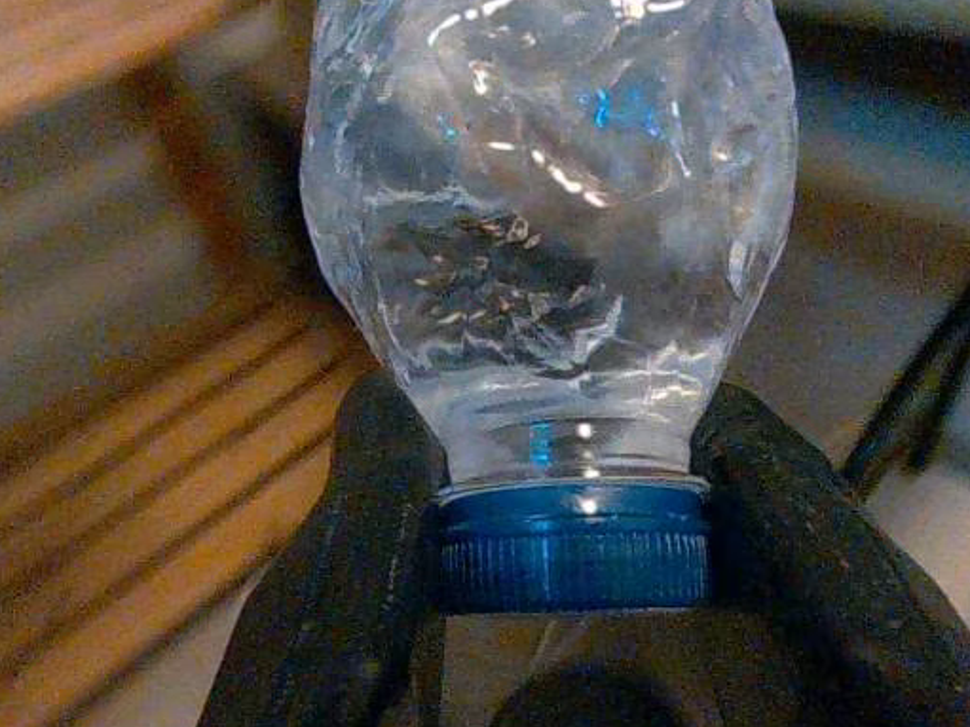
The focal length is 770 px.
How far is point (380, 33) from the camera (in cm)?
8.7
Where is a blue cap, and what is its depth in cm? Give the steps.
Pixel: (574, 547)
Opposite edges: (572, 480), (575, 609)
Size in the image = sqrt((575 - 572)^2 + (609 - 480)^2) = 129 px
Physical size ≈ 1.1 cm
Distance from the camera = focal length * physical size / size in the image = 770 * 1.1 / 129 = 6.6 cm
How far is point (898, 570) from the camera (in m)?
0.064
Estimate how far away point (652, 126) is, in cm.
8.0
